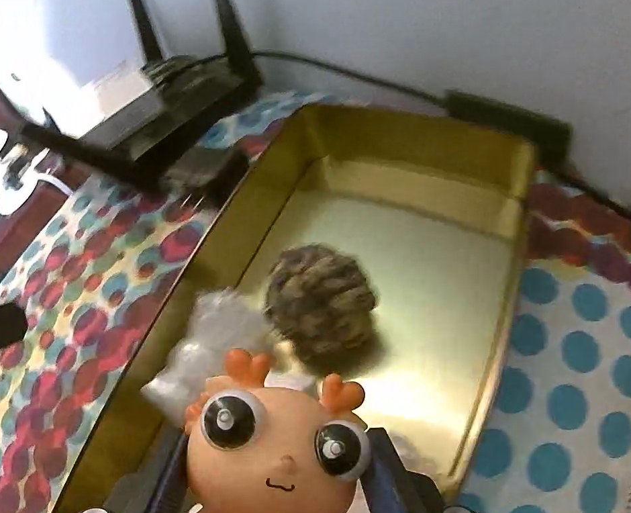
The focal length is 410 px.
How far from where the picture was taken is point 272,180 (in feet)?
0.827

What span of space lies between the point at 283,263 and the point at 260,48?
27.6 centimetres

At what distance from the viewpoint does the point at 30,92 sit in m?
0.754

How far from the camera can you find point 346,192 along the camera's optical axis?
0.894 ft

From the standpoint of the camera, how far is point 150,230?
301mm

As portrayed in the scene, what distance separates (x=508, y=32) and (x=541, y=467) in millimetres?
259

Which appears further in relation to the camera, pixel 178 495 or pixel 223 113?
pixel 223 113

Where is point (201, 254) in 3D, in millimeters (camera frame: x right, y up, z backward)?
(-58, 2, -205)

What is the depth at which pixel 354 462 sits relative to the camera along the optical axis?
0.094 meters

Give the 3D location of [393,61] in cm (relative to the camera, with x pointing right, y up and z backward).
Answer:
(6.4, 15.9, -30.3)

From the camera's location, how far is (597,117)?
225 millimetres

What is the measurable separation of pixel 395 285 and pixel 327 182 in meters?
0.093

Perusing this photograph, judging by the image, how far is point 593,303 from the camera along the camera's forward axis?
0.654 ft

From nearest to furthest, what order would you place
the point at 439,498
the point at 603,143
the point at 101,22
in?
the point at 439,498
the point at 603,143
the point at 101,22

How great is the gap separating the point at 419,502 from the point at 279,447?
38 mm

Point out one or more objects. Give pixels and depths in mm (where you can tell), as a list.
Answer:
- gold tin [511,287]
- bench [585,354]: 185 mm
- brown mottled ball [329,300]: 175 mm
- orange toy [269,481]: 89 mm

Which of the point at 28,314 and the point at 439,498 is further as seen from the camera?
the point at 28,314

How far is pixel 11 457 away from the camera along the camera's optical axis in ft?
0.685
